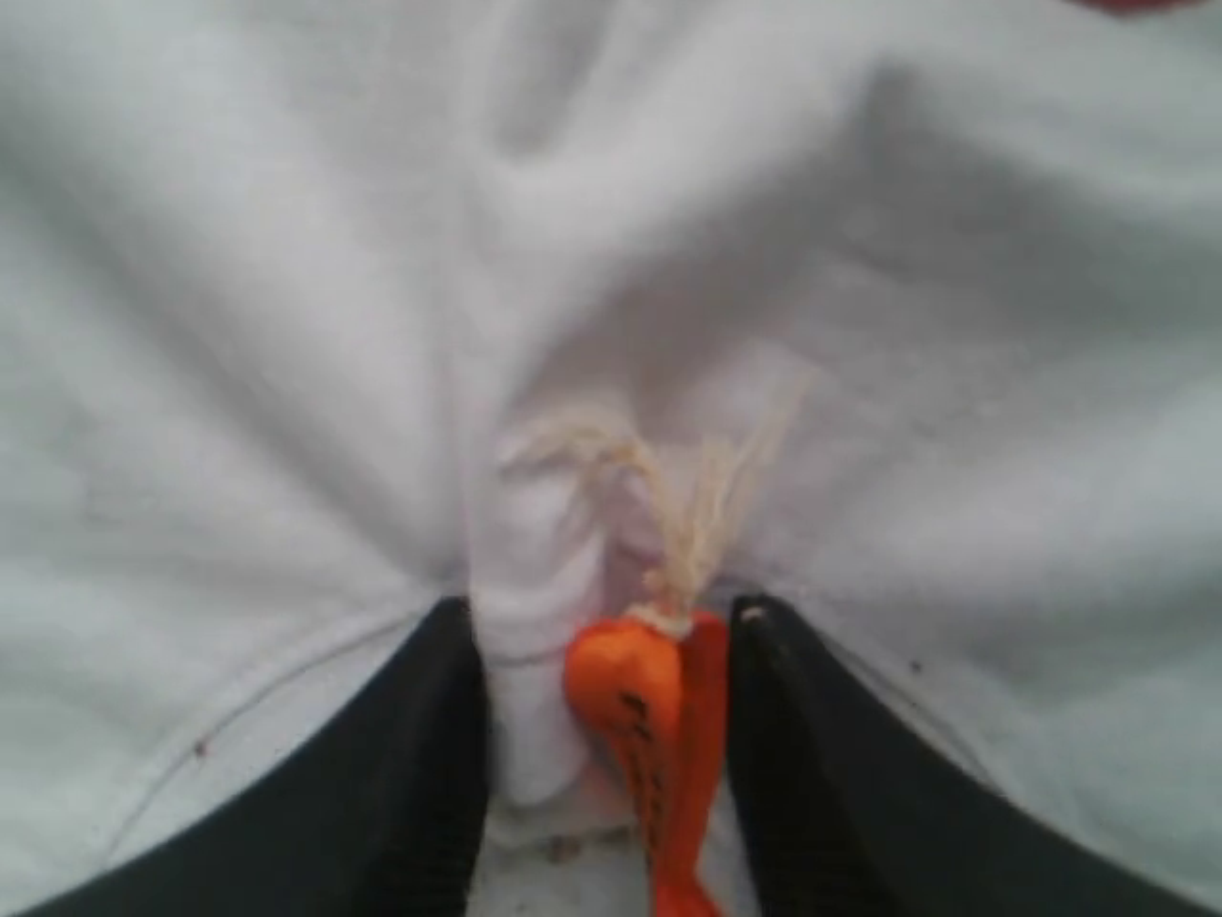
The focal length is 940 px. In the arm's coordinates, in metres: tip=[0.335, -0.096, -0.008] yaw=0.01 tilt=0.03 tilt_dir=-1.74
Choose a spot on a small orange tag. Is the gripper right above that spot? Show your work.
Small orange tag: at (642, 688)
Where the gripper would land: (620, 667)
Gap right in the picture ≈ 0.002 m
Gap up in the picture ≈ 0.007 m (measured parallel to the ground, though from here the point appears below the landing spot)
Picture right, in the arm's axes = (cos(yaw), sin(yaw)) = (cos(0.01), sin(0.01)) = (1.000, 0.010)
Picture up, in the arm's axes = (-sin(yaw), cos(yaw)) = (-0.010, 1.000)
Move = gap right × picture right + gap up × picture up = 0.002 × (1.000, 0.010) + 0.007 × (-0.010, 1.000) = (0.002, 0.007) m
Target = tip + move = (0.335, -0.096) + (0.002, 0.007) = (0.337, -0.089) m
Length of the move = √(0.002² + 0.007²) = 0.007 m
Lined up (within 0.02 m)? 0.007 < 0.02, so yes
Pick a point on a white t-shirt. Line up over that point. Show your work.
White t-shirt: at (319, 243)
Where the gripper would land: (620, 667)
Gap right in the picture ≈ -0.034 m
Gap up in the picture ≈ 0.052 m
Picture right, in the arm's axes = (cos(yaw), sin(yaw)) = (cos(0.01), sin(0.01)) = (1.000, 0.010)
Picture up, in the arm's axes = (-sin(yaw), cos(yaw)) = (-0.010, 1.000)
Move = gap right × picture right + gap up × picture up = -0.034 × (1.000, 0.010) + 0.052 × (-0.010, 1.000) = (-0.035, 0.052) m
Target = tip + move = (0.335, -0.096) + (-0.035, 0.052) = (0.300, -0.044) m
Length of the move = √((-0.035)² + 0.052²) = 0.063 m
Lined up to begin with (within 0.02 m)? 0.063 ≥ 0.02, so no
